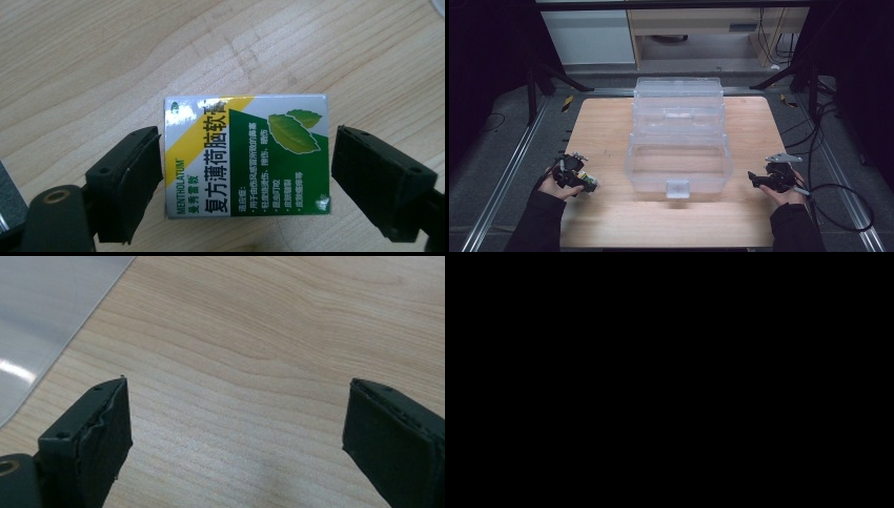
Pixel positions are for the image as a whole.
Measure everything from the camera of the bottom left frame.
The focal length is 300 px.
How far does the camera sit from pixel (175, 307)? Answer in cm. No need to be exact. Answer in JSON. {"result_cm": 18}
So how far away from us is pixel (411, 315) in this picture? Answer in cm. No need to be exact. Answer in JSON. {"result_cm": 19}
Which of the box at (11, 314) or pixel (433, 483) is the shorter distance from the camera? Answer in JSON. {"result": "pixel (433, 483)"}
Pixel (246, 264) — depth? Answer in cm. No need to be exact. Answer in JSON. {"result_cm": 20}
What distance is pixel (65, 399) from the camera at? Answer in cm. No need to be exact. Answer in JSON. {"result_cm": 15}
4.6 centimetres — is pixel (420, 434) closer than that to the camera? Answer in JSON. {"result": false}
